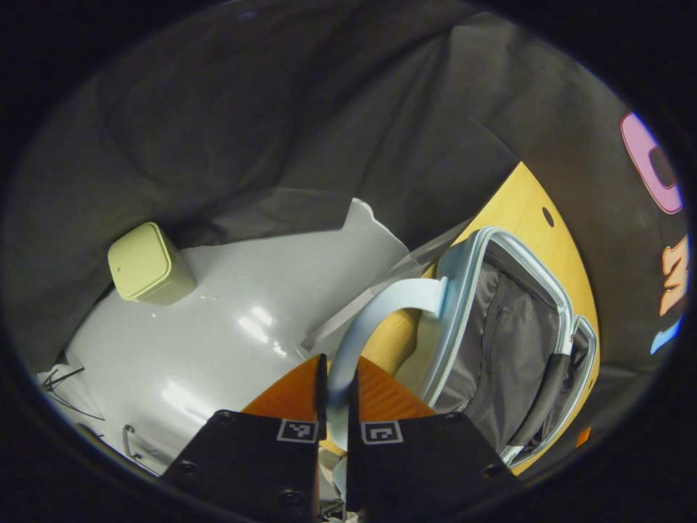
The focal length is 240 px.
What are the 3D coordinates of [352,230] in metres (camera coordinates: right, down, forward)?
(0.019, -0.161, 1.059)

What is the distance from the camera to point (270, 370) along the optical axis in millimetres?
784

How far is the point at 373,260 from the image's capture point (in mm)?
1053

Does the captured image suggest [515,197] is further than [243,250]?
No

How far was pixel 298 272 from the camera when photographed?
93.7cm

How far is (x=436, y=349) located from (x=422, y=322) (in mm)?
37

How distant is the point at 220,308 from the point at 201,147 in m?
0.695

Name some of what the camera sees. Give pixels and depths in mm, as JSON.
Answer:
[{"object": "grey floor", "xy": [226, 341], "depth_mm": 768}]

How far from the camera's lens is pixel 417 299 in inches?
5.35

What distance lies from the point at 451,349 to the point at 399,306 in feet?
0.152

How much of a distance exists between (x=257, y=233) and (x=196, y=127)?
1.967 feet

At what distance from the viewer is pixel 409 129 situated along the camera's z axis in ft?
1.872

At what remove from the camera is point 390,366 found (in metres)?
0.160

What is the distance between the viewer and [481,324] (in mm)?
183

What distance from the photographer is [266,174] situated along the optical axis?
55.5 centimetres

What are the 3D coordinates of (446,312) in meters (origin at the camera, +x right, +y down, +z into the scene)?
(0.063, 0.037, 0.136)

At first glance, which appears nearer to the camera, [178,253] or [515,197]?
[515,197]

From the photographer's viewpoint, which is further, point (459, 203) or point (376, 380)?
point (459, 203)
